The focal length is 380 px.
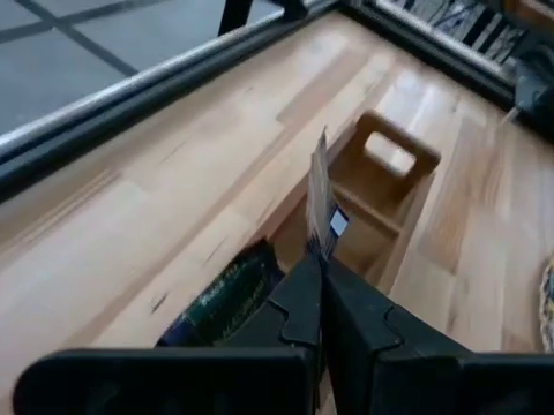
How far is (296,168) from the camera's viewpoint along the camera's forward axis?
12.43 inches

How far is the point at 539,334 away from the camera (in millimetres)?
281

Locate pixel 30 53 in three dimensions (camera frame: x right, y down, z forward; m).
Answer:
(-1.028, -0.644, 1.595)

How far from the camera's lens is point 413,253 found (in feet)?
0.97

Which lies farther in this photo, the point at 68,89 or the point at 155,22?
the point at 155,22

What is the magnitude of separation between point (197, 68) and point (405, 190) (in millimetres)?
212

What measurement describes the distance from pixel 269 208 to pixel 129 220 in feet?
0.32

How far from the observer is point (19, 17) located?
5.640 feet

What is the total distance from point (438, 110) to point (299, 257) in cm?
33.6

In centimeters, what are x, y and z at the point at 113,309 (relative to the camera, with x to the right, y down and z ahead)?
(-8.6, 5.4, 20.0)

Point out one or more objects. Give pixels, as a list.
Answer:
- dark tea sachet (321, 208)

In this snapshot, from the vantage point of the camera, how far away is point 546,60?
2.060 feet

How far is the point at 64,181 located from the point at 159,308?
0.10 m

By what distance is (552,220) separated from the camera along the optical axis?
39.7 cm

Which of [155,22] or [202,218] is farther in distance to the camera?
[155,22]

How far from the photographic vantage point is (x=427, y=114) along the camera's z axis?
1.496 ft

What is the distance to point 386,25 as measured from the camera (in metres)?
0.56

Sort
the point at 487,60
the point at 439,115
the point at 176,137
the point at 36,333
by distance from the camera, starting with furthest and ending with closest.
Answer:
the point at 487,60
the point at 439,115
the point at 176,137
the point at 36,333
